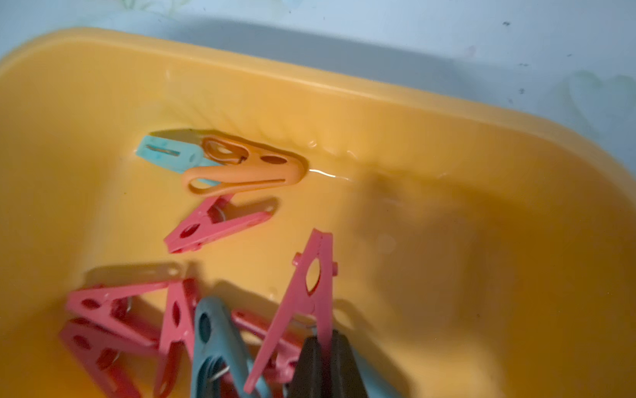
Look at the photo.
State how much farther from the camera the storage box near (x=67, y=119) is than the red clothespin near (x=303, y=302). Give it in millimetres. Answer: 24 mm
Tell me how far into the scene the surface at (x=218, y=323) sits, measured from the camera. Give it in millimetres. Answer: 125 mm
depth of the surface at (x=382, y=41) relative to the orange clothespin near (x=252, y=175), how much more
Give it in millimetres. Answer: 31 mm
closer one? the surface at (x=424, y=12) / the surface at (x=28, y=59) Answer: the surface at (x=28, y=59)
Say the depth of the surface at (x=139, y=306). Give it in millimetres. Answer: 147 mm
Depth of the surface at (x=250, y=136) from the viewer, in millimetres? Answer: 136 mm
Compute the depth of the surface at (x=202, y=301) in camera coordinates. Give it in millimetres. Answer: 135 mm
